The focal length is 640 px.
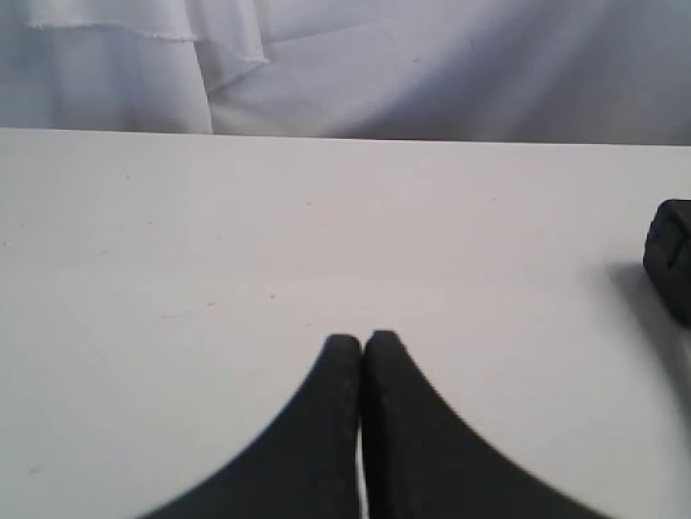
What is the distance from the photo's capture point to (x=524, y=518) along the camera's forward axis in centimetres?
6.0

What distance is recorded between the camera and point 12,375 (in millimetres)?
392

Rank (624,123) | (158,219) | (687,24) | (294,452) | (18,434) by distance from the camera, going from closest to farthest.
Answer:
(294,452), (18,434), (158,219), (687,24), (624,123)

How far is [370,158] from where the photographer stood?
25.07 inches

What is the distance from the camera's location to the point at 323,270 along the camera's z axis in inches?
18.76

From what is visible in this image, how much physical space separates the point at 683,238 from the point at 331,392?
387 mm

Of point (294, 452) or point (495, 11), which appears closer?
point (294, 452)

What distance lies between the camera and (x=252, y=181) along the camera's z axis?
600 mm

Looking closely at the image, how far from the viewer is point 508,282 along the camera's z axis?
0.461 meters

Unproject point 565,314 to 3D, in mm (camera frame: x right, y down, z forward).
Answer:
(149, 37, 431)

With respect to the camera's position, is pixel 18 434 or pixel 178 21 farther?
pixel 178 21

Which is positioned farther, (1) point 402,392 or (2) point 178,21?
(2) point 178,21

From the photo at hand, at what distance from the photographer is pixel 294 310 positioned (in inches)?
17.25

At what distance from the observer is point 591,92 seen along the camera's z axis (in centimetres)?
83.8

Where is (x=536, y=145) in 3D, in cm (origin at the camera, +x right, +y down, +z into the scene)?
(19.8, -11.8, 65.8)

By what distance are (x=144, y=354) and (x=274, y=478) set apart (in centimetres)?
35.7

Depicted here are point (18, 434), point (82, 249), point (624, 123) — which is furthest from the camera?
point (624, 123)

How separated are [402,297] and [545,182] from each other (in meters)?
0.225

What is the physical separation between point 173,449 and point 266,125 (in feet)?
2.165

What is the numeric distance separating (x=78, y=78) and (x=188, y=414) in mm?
661

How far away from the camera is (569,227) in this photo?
52.2 cm

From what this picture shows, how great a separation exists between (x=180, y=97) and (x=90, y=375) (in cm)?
55.3

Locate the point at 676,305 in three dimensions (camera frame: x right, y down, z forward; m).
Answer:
(0.214, 0.030, 0.414)
